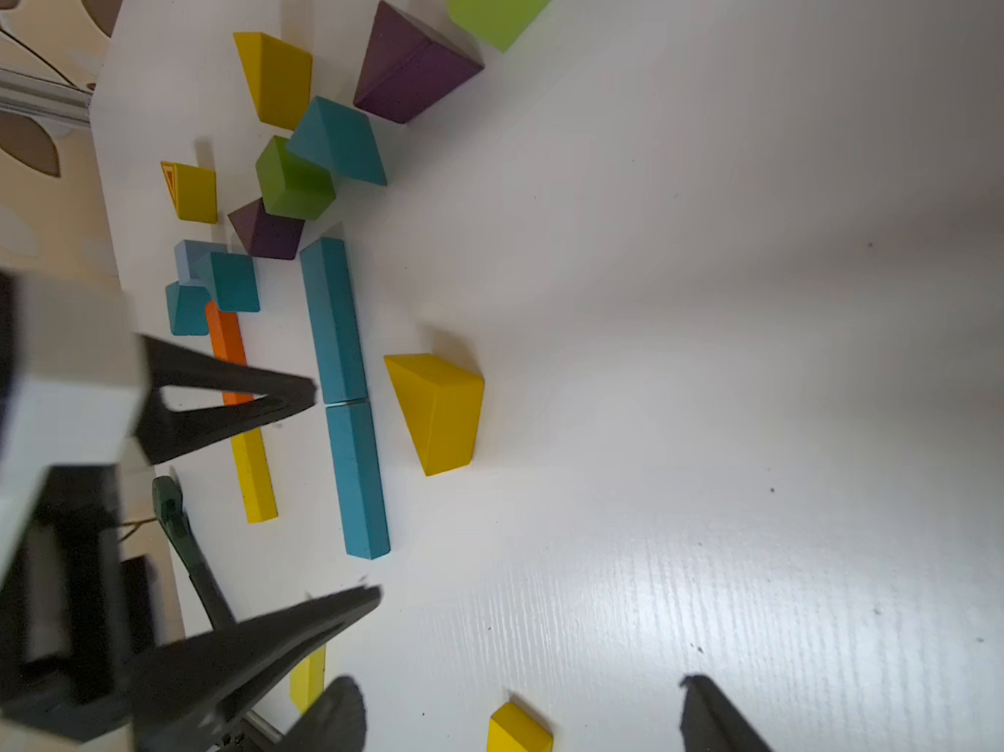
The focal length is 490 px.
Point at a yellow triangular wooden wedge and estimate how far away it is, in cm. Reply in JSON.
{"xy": [439, 412], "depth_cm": 21.9}
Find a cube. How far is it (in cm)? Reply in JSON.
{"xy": [293, 180], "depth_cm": 27.5}
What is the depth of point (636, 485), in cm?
18.6
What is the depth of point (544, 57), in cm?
18.5
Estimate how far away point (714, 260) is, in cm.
15.7
